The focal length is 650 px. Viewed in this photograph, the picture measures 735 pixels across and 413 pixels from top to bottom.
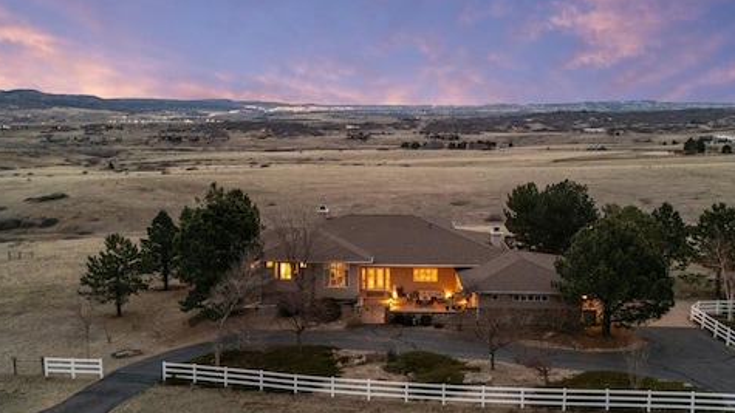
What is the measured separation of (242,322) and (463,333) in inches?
460

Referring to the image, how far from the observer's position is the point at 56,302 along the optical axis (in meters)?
39.7

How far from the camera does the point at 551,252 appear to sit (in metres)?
43.7

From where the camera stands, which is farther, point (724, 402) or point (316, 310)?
point (316, 310)

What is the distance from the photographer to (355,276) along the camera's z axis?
123 ft

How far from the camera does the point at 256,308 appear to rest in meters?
36.5

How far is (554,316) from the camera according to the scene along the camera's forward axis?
33827 millimetres

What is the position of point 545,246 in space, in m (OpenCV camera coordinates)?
(12.10, 2.74, 43.60)

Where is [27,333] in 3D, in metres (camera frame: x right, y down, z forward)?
(-17.66, 6.61, 34.08)

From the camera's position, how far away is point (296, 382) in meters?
25.9

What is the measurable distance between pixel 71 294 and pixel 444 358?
2507cm

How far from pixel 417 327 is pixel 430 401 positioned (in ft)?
33.6

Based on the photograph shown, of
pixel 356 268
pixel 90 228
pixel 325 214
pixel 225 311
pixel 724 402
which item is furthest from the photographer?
pixel 90 228

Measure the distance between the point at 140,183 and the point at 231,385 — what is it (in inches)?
2321

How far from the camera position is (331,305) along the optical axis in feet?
119

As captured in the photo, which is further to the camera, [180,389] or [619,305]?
[619,305]

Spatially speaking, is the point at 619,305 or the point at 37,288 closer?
the point at 619,305

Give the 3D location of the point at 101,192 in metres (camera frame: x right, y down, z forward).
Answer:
(-30.48, -1.55, 75.42)

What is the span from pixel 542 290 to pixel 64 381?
23.1 meters

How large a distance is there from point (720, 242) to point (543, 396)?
1969 centimetres

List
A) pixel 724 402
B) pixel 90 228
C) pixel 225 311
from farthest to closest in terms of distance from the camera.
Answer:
pixel 90 228, pixel 225 311, pixel 724 402

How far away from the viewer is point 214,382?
1065 inches

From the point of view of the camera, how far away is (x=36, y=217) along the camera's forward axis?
2660 inches
